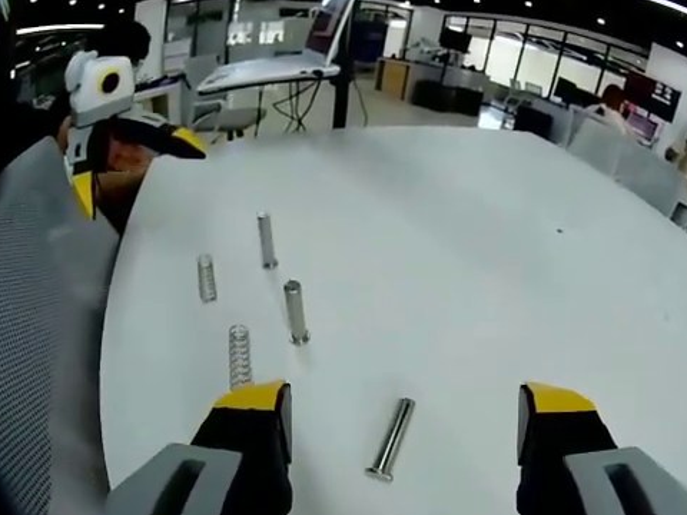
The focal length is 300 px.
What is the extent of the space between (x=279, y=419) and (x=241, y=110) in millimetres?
2302

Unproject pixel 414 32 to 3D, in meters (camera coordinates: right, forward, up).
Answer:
(1.119, 4.411, 4.203)

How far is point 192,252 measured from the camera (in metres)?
0.309

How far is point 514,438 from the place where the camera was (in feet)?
0.529

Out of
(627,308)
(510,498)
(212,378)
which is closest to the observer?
(510,498)

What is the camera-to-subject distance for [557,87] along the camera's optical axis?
10.975 ft

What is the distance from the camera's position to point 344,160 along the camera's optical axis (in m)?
0.516

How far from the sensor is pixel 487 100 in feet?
14.547

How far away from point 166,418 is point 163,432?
0.039ft

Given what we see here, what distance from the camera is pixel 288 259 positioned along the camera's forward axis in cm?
30.6

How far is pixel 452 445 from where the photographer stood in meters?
0.164

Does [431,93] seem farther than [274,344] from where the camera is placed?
Yes

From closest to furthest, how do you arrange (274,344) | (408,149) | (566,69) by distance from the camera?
1. (274,344)
2. (408,149)
3. (566,69)

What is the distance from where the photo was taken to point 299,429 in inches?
6.91

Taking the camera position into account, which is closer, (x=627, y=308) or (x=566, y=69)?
(x=627, y=308)

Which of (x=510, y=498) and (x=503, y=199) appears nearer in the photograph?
(x=510, y=498)

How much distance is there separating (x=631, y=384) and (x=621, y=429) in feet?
0.197

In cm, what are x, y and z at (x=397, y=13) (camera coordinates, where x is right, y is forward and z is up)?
(76.7, 424.8, 453.2)

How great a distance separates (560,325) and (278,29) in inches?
224.69

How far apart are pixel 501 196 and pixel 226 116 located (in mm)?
2081

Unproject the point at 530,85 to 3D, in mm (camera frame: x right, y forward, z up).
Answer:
(3116, 3942, 3073)

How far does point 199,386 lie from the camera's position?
193 mm

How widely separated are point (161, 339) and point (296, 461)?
15.2 cm
